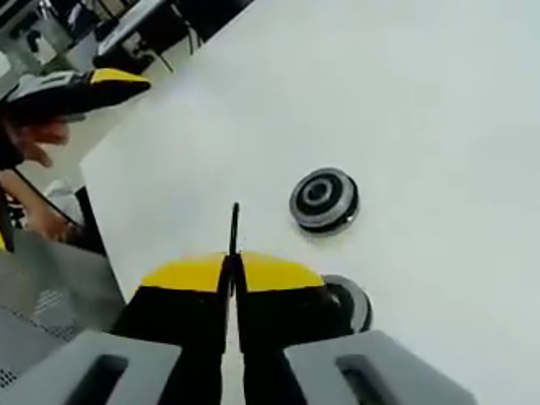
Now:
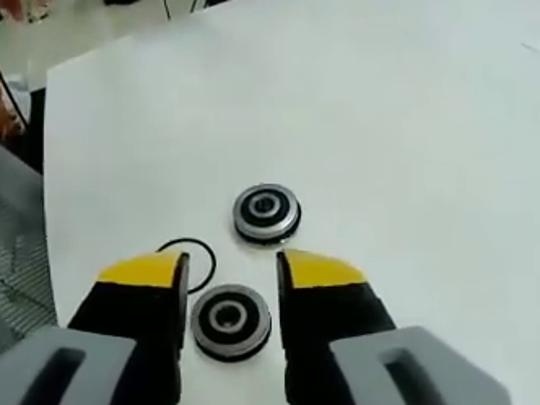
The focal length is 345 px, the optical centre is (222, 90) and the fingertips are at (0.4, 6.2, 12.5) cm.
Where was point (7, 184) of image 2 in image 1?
[78, 276]
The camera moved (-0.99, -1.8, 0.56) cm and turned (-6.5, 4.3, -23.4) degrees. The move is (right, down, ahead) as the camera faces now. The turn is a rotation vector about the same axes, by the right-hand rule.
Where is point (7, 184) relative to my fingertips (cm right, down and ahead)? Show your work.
Match in image 1: (78, 276)
Lens distortion: too large to triangulate
Depth by eye ≈ 26.1 cm
Right of the camera ≈ -19.5 cm
Down from the camera ≈ 8.6 cm
From the fingertips = (right, down, depth) − fingertips = (-19.5, 8.6, 26.1) − (0.4, 6.2, 12.5) = (-19.9, 2.4, 13.6) cm
Would closing now pinch that exact spot? no
